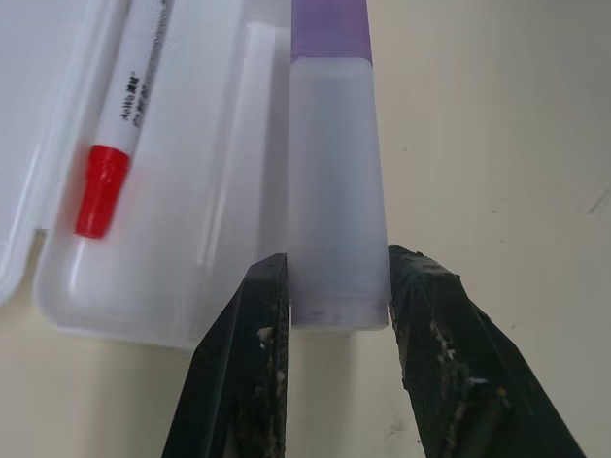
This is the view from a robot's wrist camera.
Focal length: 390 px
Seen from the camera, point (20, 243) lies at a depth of 12.5 centimetres.
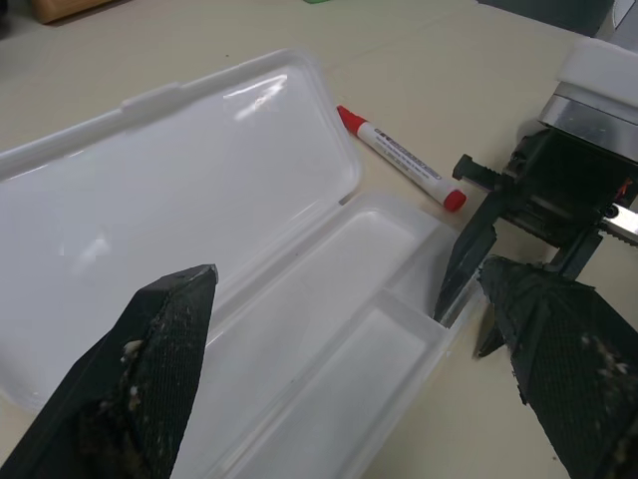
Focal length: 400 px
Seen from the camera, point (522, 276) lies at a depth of 8.6 centimetres.
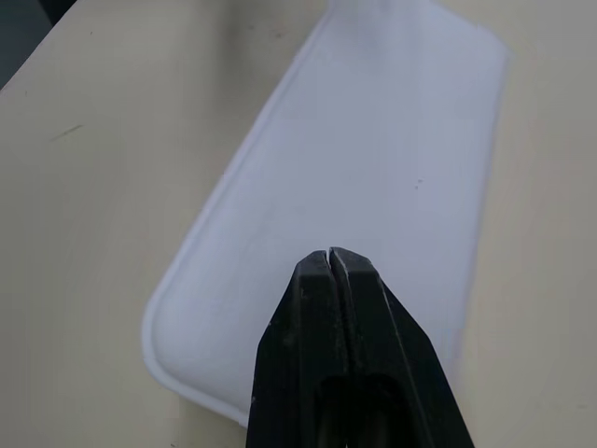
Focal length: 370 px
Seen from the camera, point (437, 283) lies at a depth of 12.0 centimetres.
